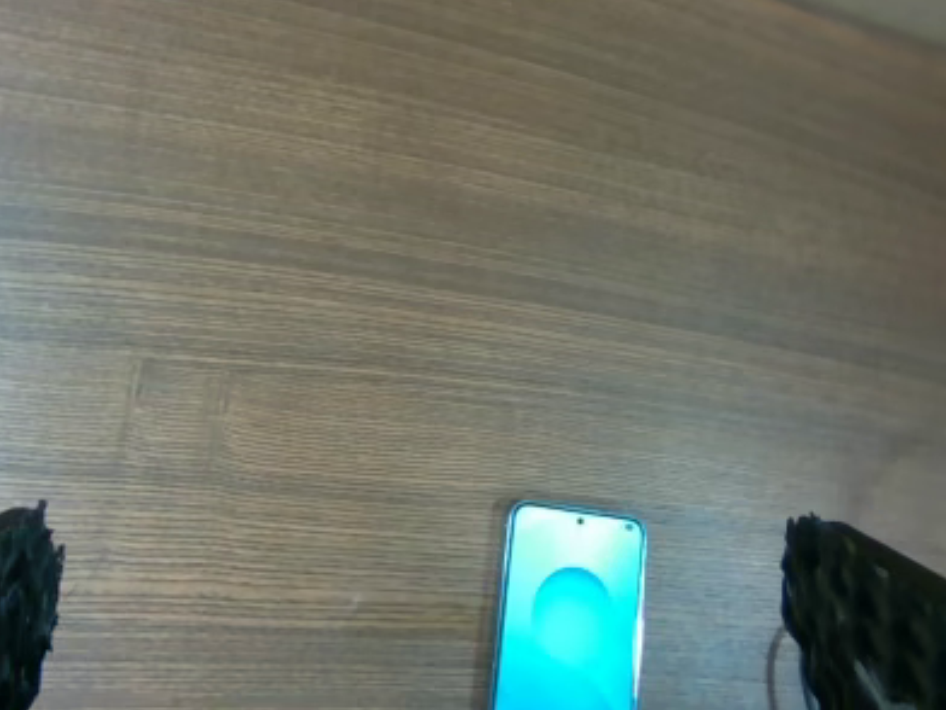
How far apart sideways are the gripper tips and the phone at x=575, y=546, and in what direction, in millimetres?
Right: 65 millimetres
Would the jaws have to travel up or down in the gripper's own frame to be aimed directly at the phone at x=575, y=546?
Down
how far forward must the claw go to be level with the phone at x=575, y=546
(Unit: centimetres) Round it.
~20 centimetres
